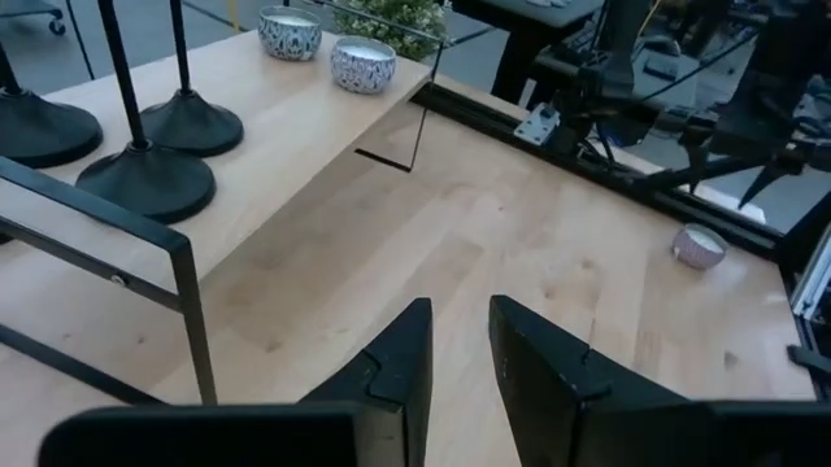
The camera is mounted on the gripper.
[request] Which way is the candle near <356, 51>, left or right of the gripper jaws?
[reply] Left
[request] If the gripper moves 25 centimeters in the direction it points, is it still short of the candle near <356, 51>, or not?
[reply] Yep
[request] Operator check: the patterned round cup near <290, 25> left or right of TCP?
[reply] Left
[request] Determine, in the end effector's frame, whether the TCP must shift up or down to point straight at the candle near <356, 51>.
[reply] Up
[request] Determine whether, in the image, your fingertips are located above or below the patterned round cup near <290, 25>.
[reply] Below
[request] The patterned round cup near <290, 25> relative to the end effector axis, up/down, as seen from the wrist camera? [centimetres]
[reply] Up 11.0 centimeters
